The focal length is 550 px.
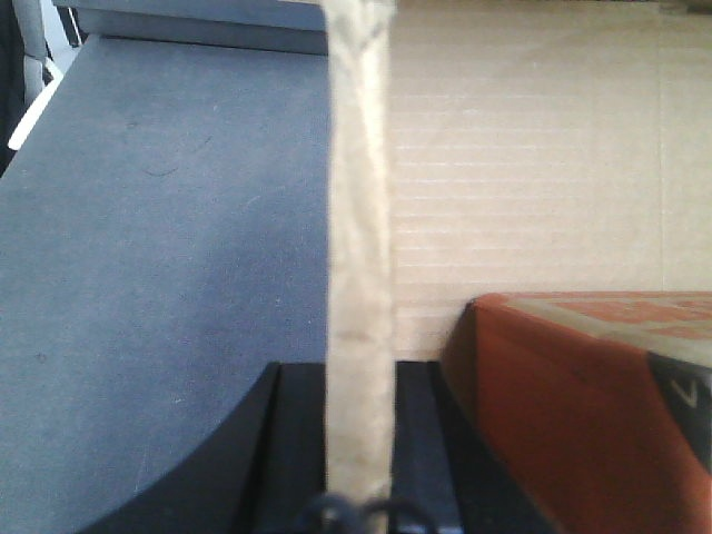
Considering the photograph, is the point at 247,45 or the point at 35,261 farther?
the point at 247,45

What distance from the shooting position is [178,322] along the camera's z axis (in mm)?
524

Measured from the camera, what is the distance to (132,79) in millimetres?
751

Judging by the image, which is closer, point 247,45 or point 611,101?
point 611,101

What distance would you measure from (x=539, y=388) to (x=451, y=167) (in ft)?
0.367

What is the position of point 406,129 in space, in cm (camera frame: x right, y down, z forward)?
(2.7, -4.9, 23.7)

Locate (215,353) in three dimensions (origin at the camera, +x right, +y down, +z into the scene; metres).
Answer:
(-0.118, 0.101, 0.507)

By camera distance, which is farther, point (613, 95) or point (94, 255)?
point (94, 255)

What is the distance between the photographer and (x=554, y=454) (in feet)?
0.508

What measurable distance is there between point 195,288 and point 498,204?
1.238 ft

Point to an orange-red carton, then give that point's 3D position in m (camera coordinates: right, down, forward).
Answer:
(579, 391), at (0.058, 0.036, 0.137)

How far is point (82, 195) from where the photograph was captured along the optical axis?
0.615 metres

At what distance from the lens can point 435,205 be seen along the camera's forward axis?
0.785 feet

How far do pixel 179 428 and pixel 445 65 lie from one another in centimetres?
36.8

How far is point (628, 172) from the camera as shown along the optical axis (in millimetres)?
257

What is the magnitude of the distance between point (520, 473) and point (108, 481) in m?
0.362

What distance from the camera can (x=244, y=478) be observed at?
71mm

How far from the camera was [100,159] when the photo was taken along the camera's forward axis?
2.137 ft
